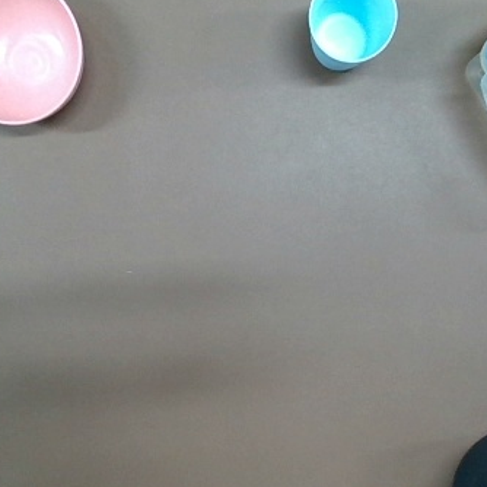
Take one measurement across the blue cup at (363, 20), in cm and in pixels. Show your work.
Physical size: about 8.0 cm
Edges: (309, 20), (395, 20)
Apparent size = 395 - 309 = 86 px
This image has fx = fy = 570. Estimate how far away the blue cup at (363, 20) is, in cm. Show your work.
Depth = focal length * physical size / apparent size = 570 * 8.0 / 86 = 53.0 cm
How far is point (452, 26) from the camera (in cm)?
56.3
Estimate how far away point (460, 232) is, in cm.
60.0
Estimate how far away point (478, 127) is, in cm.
58.0
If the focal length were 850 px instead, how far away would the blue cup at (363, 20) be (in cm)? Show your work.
Depth = focal length * physical size / apparent size = 850 * 8.0 / 86 = 79.1 cm
